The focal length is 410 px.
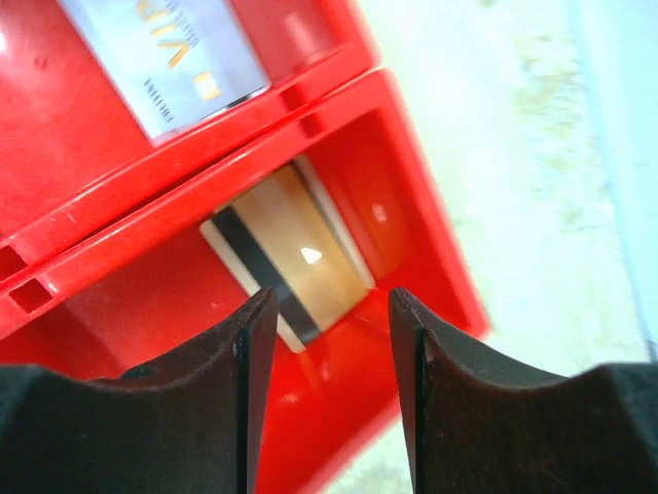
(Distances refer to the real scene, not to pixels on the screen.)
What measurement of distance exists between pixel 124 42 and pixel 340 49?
0.095m

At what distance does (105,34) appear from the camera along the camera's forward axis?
0.519ft

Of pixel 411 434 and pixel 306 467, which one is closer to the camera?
pixel 411 434

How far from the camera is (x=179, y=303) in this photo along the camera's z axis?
0.615 ft

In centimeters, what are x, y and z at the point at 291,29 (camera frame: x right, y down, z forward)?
(-1.7, -8.3, 14.9)

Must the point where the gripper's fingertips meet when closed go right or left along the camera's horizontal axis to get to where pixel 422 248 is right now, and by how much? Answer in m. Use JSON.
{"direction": "right", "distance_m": 0.037}

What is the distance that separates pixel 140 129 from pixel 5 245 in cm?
9.0

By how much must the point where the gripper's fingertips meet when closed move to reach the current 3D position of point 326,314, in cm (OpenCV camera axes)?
(-0.4, 1.8, 7.1)

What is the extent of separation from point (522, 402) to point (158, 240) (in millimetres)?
98

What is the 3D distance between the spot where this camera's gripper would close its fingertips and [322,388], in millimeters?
63

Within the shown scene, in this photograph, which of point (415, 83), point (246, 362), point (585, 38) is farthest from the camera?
point (585, 38)

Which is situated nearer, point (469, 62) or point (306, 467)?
point (306, 467)

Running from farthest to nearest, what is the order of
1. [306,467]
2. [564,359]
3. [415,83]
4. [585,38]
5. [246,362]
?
[564,359] > [585,38] > [415,83] > [306,467] > [246,362]

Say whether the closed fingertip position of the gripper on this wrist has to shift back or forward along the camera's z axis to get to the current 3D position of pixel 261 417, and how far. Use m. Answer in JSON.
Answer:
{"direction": "back", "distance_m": 0.032}

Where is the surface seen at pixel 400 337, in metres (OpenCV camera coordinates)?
(0.020, 0.026, 0.125)

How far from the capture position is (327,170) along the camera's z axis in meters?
0.194

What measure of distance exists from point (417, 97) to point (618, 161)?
0.211 m

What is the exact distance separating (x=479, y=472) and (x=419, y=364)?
0.110 feet

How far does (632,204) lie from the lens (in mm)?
347

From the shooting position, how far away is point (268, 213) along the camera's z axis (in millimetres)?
197

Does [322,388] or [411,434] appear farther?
[322,388]

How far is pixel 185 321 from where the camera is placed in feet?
0.623

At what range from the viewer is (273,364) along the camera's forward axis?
211 mm

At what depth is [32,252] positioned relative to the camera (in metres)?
0.099

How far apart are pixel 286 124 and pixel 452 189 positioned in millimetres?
159

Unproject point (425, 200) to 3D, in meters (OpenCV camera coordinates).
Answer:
(0.033, -0.020, 0.151)

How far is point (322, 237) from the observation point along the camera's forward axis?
212 millimetres
